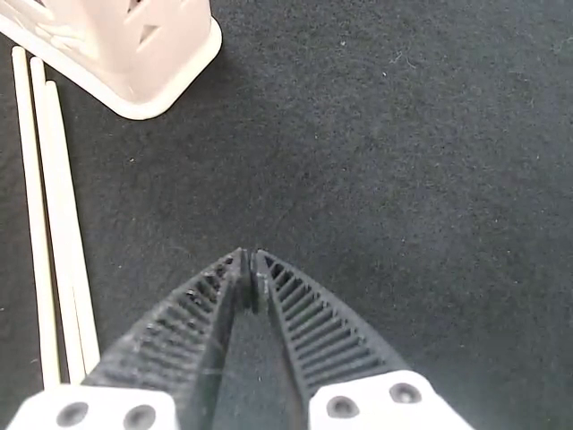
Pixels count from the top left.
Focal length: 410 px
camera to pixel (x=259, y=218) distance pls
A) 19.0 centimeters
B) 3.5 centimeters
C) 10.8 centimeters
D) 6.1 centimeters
A

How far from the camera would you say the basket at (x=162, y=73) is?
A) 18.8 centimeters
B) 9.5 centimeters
A

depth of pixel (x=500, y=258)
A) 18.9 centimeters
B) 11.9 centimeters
A

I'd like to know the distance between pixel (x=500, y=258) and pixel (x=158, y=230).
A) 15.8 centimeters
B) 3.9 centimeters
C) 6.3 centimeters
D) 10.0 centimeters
A

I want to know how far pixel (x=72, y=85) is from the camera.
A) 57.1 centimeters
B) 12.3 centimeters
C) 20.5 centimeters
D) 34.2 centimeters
C

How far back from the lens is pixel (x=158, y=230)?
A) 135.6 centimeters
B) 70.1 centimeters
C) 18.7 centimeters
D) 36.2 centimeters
C

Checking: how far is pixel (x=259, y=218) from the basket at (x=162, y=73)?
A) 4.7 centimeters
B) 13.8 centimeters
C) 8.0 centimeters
C

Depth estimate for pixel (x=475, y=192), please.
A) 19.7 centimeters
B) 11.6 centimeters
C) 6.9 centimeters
A

